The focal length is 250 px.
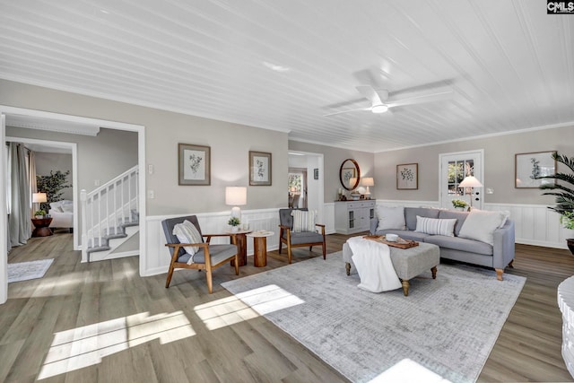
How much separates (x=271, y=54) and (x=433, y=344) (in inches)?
112

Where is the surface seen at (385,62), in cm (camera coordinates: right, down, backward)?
(97, -128, -249)

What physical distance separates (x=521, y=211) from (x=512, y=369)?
5.19 metres

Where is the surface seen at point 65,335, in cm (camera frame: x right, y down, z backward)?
(-193, 126, -220)

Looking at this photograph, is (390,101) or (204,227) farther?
(204,227)

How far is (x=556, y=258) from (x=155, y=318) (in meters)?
6.22

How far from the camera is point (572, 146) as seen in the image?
4.89 metres

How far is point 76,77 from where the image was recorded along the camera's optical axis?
2820 mm

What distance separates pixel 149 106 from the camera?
145 inches

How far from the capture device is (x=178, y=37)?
6.81ft

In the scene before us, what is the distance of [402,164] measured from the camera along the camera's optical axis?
7543 millimetres

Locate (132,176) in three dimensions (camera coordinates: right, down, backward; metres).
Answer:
(-3.27, -0.32, -5.33)

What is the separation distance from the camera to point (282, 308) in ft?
8.82

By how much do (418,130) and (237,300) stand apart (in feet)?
16.2

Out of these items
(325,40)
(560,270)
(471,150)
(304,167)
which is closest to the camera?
(325,40)

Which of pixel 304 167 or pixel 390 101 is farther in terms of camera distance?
pixel 304 167

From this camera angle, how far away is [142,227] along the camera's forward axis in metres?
3.69

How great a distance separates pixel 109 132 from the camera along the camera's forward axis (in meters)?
5.60

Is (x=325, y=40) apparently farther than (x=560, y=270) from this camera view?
No

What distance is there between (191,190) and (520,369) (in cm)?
418

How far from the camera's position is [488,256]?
3.54 meters

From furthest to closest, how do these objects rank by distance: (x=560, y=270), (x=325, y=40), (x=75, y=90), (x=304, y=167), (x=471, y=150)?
(x=304, y=167) > (x=471, y=150) > (x=560, y=270) > (x=75, y=90) > (x=325, y=40)

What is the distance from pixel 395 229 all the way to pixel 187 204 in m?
3.80
